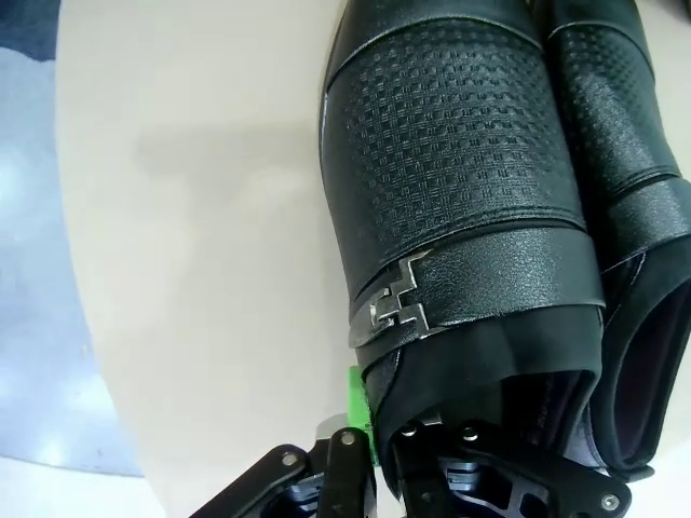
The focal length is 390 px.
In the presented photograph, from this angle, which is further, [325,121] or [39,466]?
[39,466]

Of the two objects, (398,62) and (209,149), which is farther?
(209,149)

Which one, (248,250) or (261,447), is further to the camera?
(261,447)

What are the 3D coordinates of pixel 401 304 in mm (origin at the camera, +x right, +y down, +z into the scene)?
(12, 6, 100)

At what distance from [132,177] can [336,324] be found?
117 millimetres

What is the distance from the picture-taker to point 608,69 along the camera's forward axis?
0.399 ft

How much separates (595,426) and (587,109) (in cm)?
12.8

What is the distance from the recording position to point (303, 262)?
0.571 ft

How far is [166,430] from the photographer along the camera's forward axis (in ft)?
0.632

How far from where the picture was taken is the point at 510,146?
0.100 metres

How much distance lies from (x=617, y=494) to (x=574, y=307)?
0.165ft

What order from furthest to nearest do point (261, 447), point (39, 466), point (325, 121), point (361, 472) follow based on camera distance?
point (39, 466)
point (261, 447)
point (325, 121)
point (361, 472)

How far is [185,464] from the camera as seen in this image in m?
0.203

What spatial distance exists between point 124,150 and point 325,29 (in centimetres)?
10.0

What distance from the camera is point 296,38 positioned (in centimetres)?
13.9

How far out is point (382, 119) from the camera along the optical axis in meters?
0.108

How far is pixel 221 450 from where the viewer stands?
20.3 cm

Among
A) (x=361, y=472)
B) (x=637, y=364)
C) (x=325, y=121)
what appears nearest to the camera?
(x=361, y=472)

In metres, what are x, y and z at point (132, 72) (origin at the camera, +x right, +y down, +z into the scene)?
(-0.094, -0.089, 0.131)

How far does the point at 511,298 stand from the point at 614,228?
0.066 m

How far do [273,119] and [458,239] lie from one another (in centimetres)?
9.8

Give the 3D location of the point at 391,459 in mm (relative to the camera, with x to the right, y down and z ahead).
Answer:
(11, 50, 102)

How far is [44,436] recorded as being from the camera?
1.083 m
